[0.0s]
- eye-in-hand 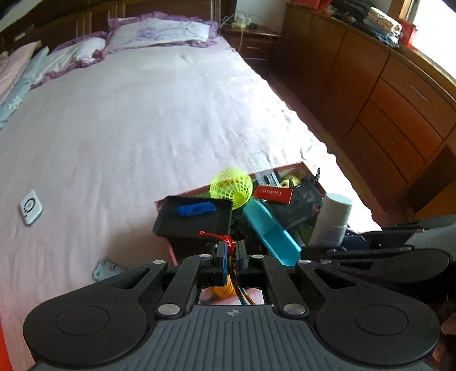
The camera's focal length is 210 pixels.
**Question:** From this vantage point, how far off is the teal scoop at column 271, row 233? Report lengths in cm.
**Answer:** 28.4 centimetres

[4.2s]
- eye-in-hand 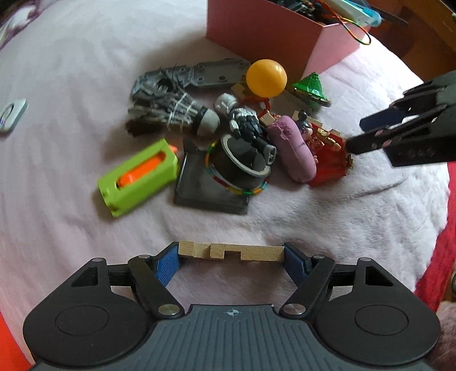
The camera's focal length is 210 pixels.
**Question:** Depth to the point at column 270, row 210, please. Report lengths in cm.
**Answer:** 17.2 centimetres

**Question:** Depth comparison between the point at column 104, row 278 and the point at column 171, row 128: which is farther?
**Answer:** the point at column 171, row 128

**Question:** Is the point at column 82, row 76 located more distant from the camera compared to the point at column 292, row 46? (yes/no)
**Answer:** yes

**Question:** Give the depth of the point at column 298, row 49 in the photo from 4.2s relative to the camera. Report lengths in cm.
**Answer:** 18.1 centimetres

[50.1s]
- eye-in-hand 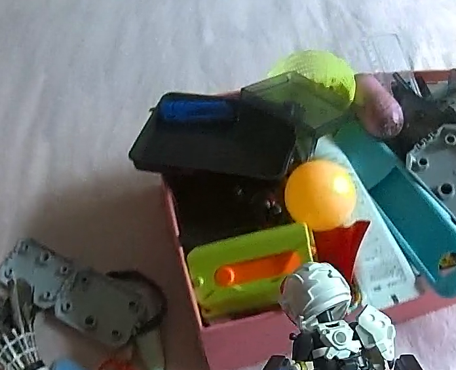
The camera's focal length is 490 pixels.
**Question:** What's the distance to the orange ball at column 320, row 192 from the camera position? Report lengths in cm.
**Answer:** 25.7 centimetres

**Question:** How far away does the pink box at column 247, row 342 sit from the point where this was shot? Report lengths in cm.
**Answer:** 27.8 centimetres

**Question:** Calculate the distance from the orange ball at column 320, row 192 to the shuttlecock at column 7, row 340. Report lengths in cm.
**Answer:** 23.3 centimetres

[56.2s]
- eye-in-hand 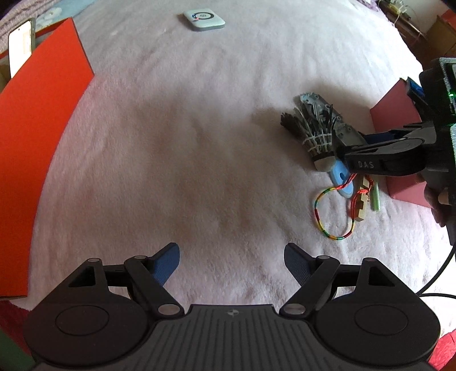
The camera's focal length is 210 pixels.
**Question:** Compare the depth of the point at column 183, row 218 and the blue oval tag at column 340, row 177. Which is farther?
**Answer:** the blue oval tag at column 340, row 177

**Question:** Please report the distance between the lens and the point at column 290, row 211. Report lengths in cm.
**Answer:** 21.5 centimetres

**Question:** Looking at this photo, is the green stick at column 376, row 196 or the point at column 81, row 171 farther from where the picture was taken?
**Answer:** the green stick at column 376, row 196

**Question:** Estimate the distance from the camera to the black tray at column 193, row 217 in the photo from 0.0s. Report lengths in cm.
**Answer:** 27.3 centimetres

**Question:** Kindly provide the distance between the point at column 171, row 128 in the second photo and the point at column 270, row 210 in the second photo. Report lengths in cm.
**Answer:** 10.9 centimetres

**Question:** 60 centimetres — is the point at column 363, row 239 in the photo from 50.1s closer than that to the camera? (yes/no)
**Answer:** yes

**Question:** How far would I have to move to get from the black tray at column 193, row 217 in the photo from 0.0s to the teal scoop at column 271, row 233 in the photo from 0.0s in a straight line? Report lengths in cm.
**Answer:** 10.5 centimetres

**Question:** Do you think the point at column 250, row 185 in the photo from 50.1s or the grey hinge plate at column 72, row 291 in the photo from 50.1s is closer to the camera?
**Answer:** the point at column 250, row 185 in the photo from 50.1s

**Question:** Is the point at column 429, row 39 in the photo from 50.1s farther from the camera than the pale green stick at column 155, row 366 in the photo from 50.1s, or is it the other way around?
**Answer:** the point at column 429, row 39 in the photo from 50.1s

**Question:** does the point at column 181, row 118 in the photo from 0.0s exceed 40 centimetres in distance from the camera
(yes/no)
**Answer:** yes

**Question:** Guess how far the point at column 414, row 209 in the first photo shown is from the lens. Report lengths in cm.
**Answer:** 106.0 centimetres

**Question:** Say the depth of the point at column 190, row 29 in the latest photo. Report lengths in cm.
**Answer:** 29.4 centimetres

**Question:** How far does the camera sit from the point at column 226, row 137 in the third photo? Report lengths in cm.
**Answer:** 30.0 centimetres

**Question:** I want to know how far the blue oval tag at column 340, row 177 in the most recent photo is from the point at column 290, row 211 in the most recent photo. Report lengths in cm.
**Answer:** 8.8 centimetres

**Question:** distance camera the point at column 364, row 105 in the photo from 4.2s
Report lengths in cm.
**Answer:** 23.4 centimetres

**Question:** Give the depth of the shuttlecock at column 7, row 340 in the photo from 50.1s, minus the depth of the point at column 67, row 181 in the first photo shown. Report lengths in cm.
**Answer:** -8.9 centimetres

